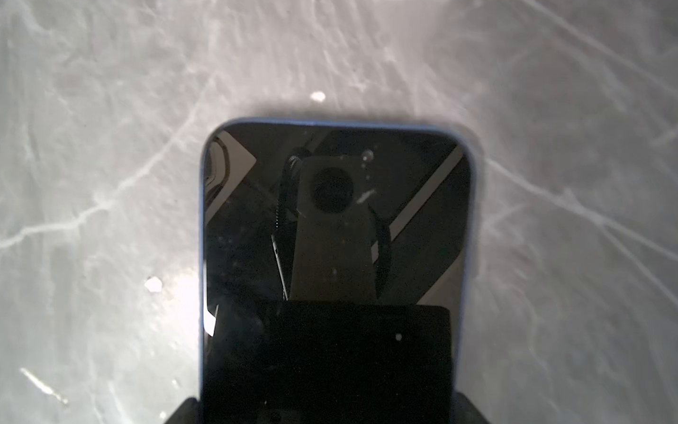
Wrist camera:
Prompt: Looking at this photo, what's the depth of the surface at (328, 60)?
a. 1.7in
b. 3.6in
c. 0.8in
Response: b

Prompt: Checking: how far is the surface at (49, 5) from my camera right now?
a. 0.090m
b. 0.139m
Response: a

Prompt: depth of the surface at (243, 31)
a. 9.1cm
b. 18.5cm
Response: a

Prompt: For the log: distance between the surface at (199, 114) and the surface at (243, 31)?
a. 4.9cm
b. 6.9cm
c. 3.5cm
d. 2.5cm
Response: d

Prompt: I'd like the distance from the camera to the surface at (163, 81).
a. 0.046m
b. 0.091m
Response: b

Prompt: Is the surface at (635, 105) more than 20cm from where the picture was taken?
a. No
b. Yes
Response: a

